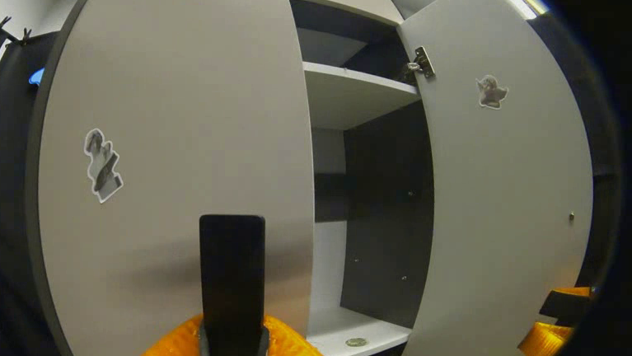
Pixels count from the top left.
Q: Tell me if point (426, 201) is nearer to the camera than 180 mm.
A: No.
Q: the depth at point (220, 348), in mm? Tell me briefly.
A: The depth of point (220, 348) is 83 mm.
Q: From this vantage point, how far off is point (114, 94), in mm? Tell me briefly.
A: From the viewpoint of this photo, point (114, 94) is 171 mm away.
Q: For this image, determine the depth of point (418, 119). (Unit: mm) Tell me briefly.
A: The depth of point (418, 119) is 385 mm.
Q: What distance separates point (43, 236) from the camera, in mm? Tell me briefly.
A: The camera sees point (43, 236) at a depth of 127 mm.
